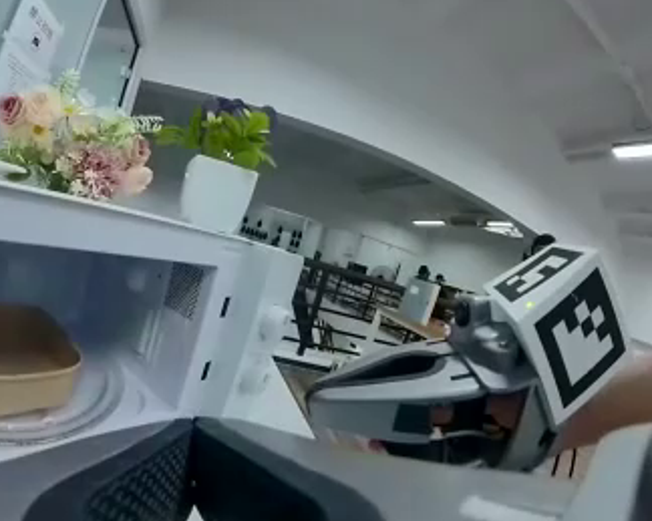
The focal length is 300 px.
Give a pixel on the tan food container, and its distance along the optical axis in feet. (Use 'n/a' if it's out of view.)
column 19, row 357, 0.7 feet
